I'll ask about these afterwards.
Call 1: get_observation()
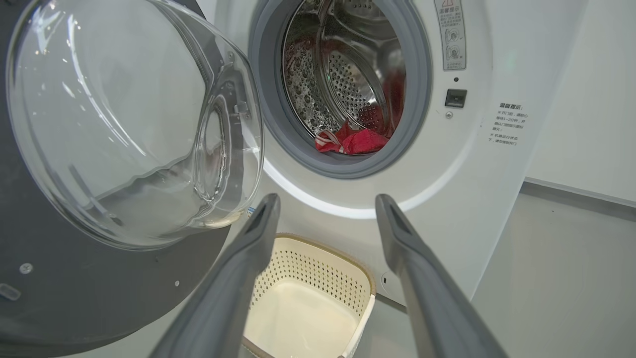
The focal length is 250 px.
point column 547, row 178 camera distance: 78.3cm
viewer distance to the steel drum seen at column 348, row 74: 74.0cm
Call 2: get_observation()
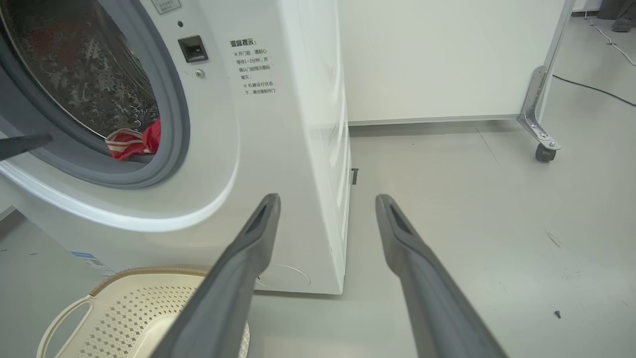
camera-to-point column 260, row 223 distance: 9.2cm
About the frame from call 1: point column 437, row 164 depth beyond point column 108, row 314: 13.0cm
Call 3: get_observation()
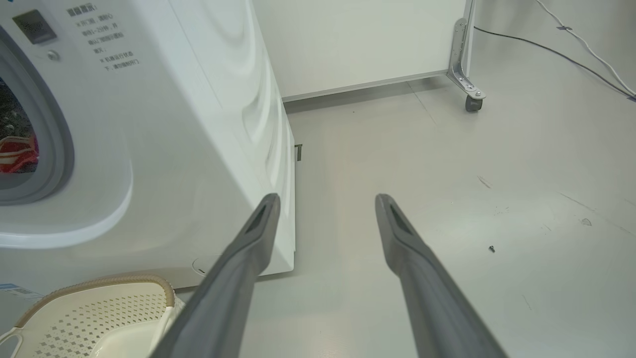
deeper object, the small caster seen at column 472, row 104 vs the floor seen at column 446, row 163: the small caster
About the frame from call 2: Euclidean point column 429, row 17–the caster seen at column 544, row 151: 51.0cm
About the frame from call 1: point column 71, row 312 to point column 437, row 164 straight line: 43.2cm
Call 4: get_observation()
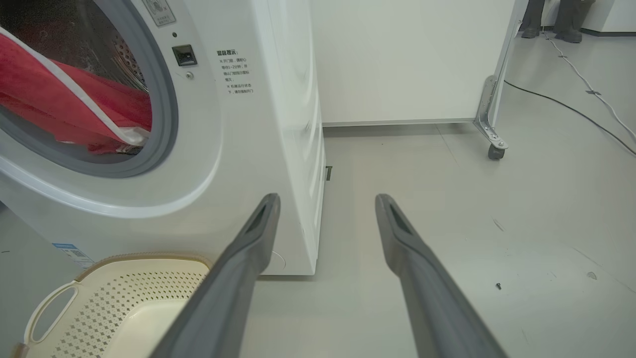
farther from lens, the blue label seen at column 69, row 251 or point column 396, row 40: point column 396, row 40
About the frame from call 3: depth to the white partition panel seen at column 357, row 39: 73.9cm
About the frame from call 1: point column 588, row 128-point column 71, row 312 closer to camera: point column 71, row 312
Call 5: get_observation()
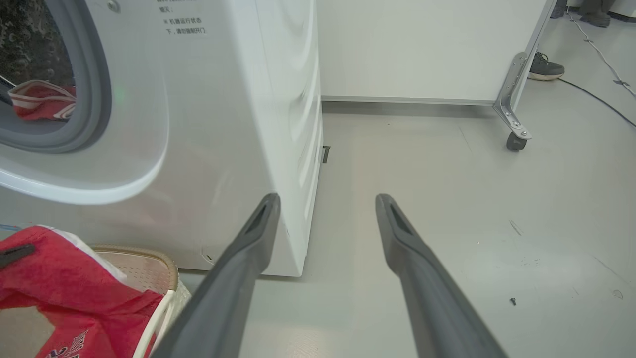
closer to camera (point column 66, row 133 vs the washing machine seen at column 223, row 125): the washing machine seen at column 223, row 125
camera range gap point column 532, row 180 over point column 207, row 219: 30.4cm
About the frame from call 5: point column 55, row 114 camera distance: 31.2cm
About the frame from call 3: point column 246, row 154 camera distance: 33.4cm
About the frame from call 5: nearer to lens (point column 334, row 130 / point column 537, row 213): point column 537, row 213
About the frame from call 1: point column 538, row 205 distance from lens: 81.8cm
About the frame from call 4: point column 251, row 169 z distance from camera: 35.0cm
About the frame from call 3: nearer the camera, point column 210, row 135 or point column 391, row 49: point column 210, row 135
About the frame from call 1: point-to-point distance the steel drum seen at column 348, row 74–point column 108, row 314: 76.0cm
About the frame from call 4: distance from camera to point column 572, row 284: 48.7cm
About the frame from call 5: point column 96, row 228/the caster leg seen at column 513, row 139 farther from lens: the caster leg seen at column 513, row 139
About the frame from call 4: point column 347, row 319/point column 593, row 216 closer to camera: point column 347, row 319
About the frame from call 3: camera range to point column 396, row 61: 79.4cm
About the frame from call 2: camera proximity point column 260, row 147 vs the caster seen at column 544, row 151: point column 260, row 147
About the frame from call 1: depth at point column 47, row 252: 17.8cm
